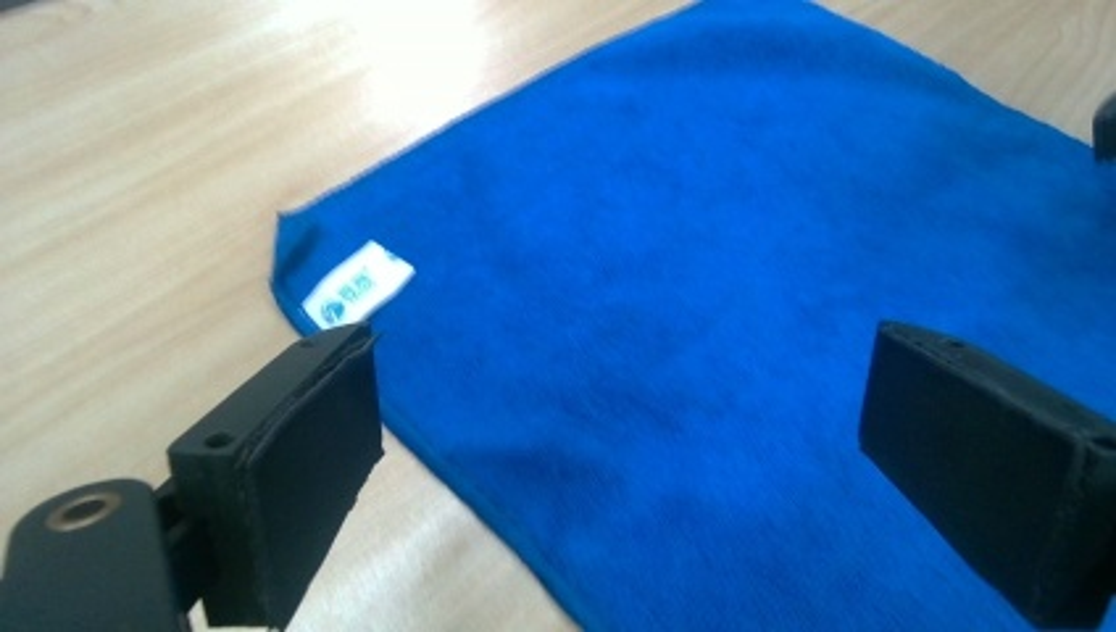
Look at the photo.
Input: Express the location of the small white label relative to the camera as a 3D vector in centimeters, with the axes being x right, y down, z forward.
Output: (-6.4, -1.3, 19.2)
